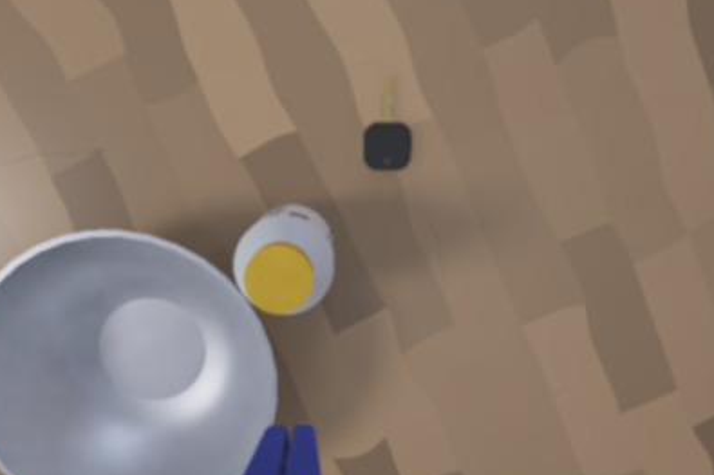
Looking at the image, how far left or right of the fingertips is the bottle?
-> left 0.3in
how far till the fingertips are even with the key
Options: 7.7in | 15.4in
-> 7.7in
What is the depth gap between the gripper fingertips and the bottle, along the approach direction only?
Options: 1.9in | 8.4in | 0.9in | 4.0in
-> 4.0in
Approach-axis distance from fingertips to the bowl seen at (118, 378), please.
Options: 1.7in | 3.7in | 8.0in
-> 8.0in
